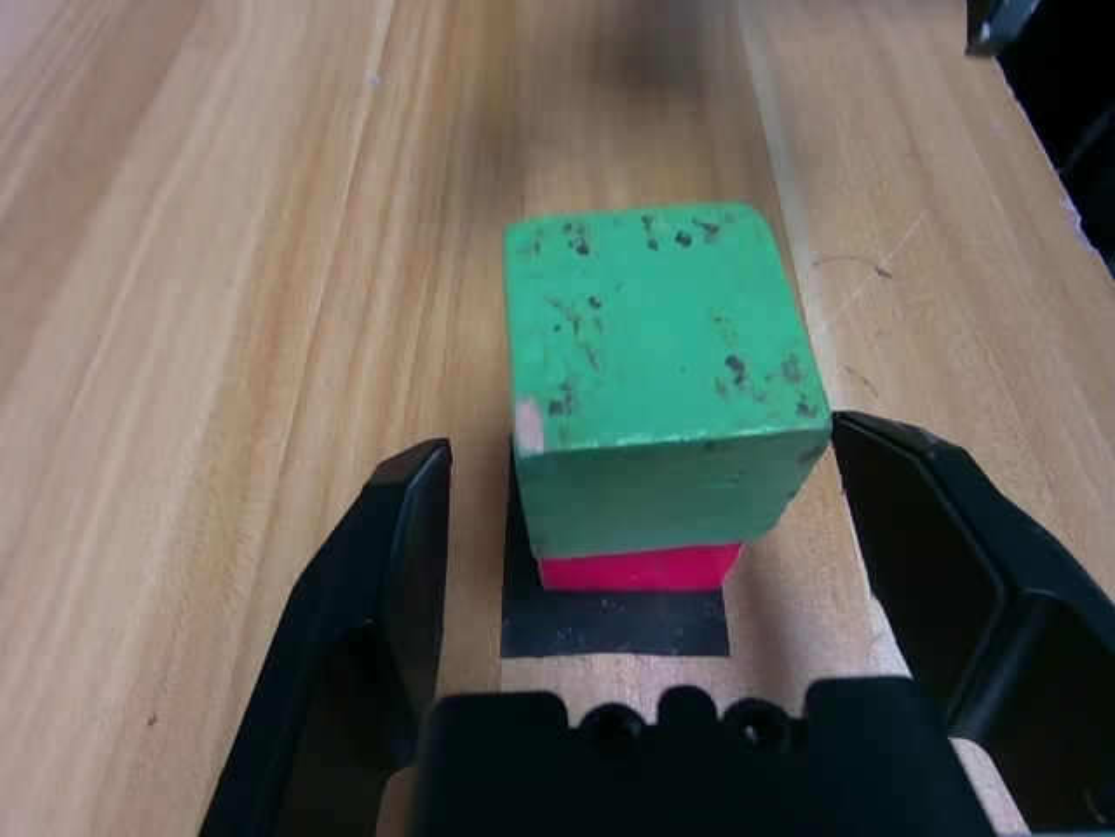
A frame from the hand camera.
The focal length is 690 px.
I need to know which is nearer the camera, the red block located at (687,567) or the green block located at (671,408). It's the green block.
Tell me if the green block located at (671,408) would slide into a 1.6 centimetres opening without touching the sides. nope
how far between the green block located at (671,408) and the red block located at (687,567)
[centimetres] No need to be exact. roughly 6 centimetres
